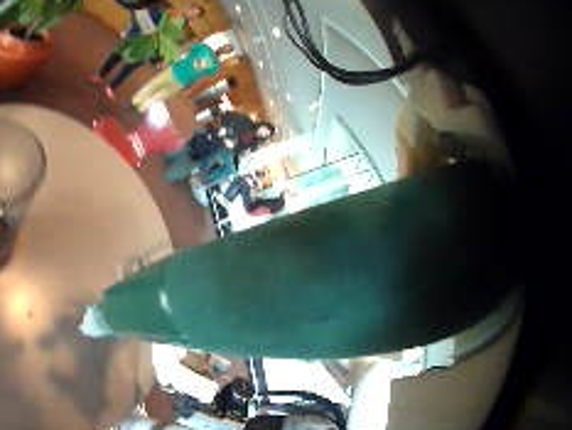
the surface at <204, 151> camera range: 249.1 cm.
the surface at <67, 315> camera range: 13.7 cm.
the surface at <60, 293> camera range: 14.1 cm.
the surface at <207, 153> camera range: 249.6 cm.
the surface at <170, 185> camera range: 229.2 cm.
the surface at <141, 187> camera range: 55.2 cm.
